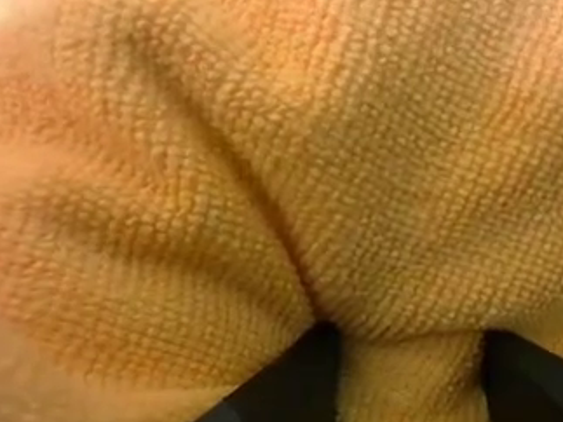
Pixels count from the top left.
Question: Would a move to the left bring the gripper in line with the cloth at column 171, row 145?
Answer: yes

